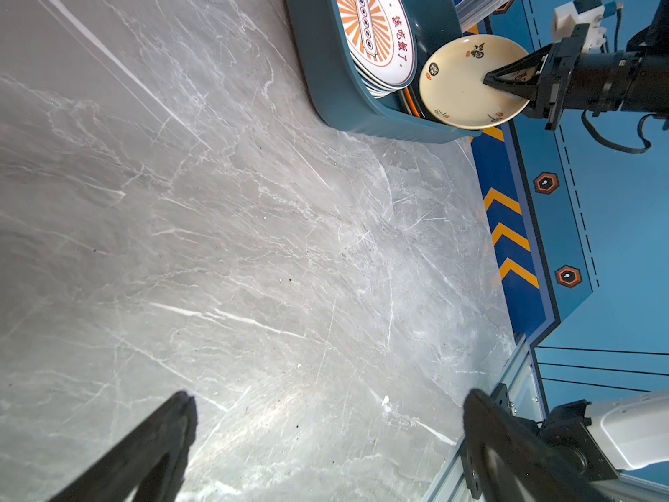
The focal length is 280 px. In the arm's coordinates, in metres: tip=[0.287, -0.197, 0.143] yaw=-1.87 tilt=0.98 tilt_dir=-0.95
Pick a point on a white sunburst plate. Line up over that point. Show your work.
White sunburst plate: at (382, 46)
Where the gripper would land: (194, 368)
Error right in the image ≈ 0.170 m
Error up in the image ≈ 0.339 m
Image right, in the arm's axes = (cos(yaw), sin(yaw)) = (cos(-1.87), sin(-1.87)) = (-0.295, -0.956)
Image up, in the arm's axes = (-sin(yaw), cos(yaw)) = (0.956, -0.295)
Move = error right × image right + error up × image up = 0.170 × (-0.295, -0.956) + 0.339 × (0.956, -0.295) = (0.274, -0.263) m
New position = tip + move = (0.287, -0.197) + (0.274, -0.263) = (0.561, -0.460) m
Length of the move = √(0.274² + (-0.263)²) = 0.380 m
Already lined up (within 0.02 m)? 0.380 ≥ 0.02, so no
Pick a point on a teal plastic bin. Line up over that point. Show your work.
Teal plastic bin: at (343, 101)
Where the gripper would land: (194, 368)
Error right in the image ≈ 0.095 m
Error up in the image ≈ 0.219 m
Image right, in the arm's axes = (cos(yaw), sin(yaw)) = (cos(-1.87), sin(-1.87)) = (-0.295, -0.956)
Image up, in the arm's axes = (-sin(yaw), cos(yaw)) = (0.956, -0.295)
Move = error right × image right + error up × image up = 0.095 × (-0.295, -0.956) + 0.219 × (0.956, -0.295) = (0.181, -0.155) m
New position = tip + move = (0.287, -0.197) + (0.181, -0.155) = (0.468, -0.352) m
Length of the move = √(0.181² + (-0.155)²) = 0.238 m
Already lined up (within 0.02 m)? 0.238 ≥ 0.02, so no
